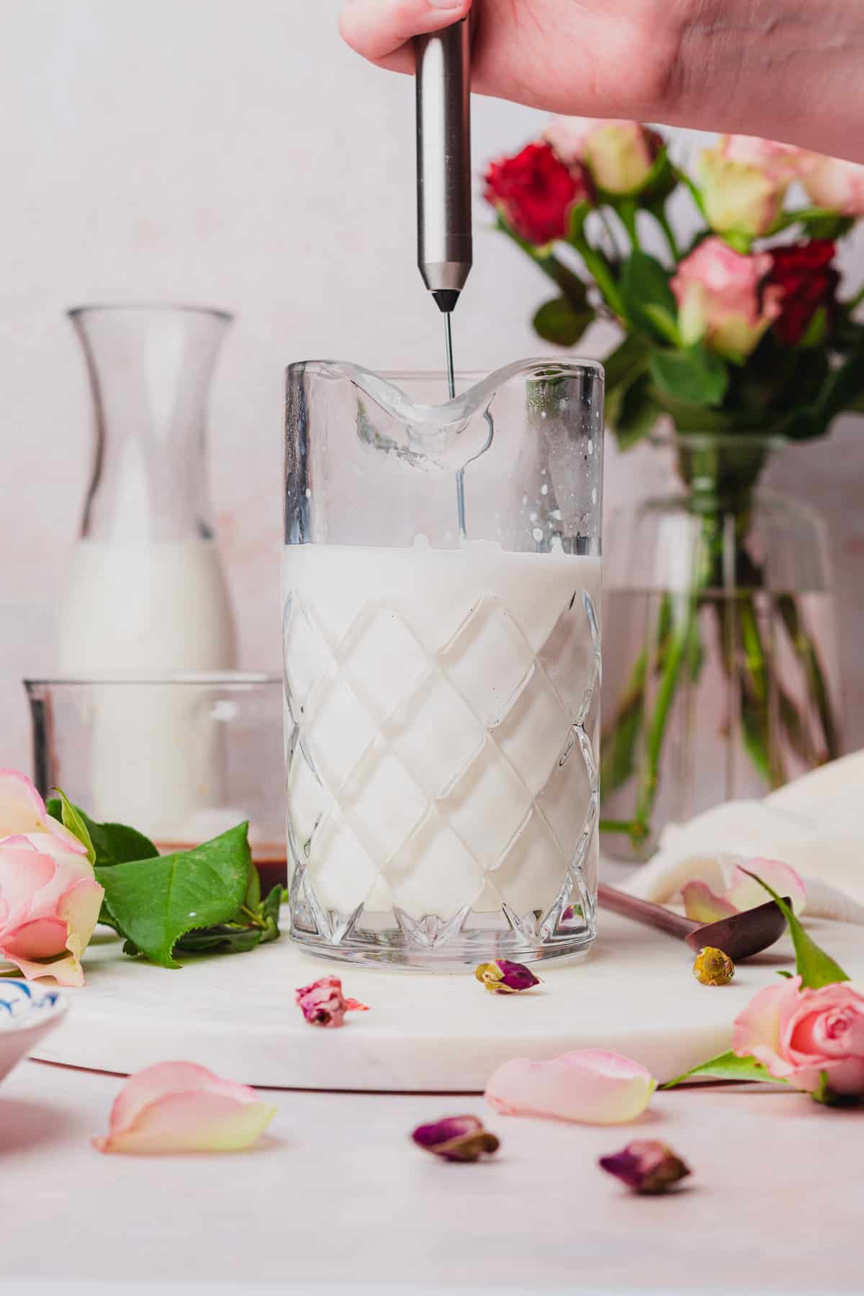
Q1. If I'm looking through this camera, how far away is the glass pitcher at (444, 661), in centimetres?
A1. 59.4 centimetres.

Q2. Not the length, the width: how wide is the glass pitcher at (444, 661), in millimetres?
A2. 85 millimetres.

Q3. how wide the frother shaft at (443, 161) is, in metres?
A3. 0.014 metres.

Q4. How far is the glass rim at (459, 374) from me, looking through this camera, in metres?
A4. 0.629 metres.

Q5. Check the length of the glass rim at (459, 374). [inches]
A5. 3.5 inches.

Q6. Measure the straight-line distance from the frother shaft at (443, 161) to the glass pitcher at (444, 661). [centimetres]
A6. 13.6 centimetres.

